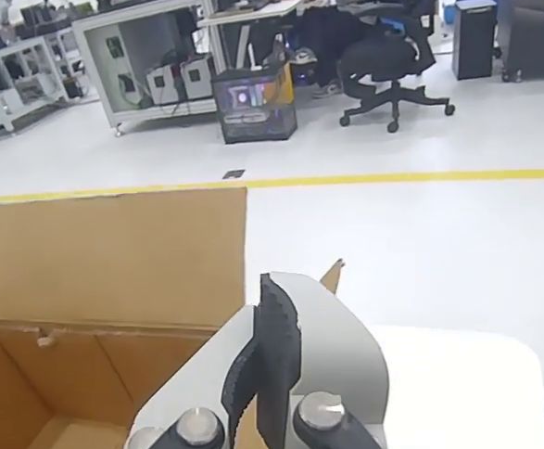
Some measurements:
<question>Say the depth of point x=262, y=157. No need to be exact.</question>
<answer>~2.8 m</answer>
<question>Say the depth of point x=427, y=424. No need to be exact.</question>
<answer>~0.4 m</answer>
<question>Say the depth of point x=192, y=79. No need to be exact.</question>
<answer>~3.5 m</answer>
<question>Say the depth of point x=377, y=158. No need to be exact.</question>
<answer>~2.5 m</answer>
<question>Say the depth of point x=259, y=96. No need to be exact.</question>
<answer>~3.0 m</answer>
<question>Say the depth of point x=150, y=94. No need to be exact.</question>
<answer>~3.8 m</answer>
<question>Please tell me the depth of point x=529, y=330 as seen from the camera. No need to be exact.</question>
<answer>~1.3 m</answer>
<question>What distance is there between point x=377, y=158 and point x=192, y=79? No need to be exact.</question>
<answer>~1.7 m</answer>
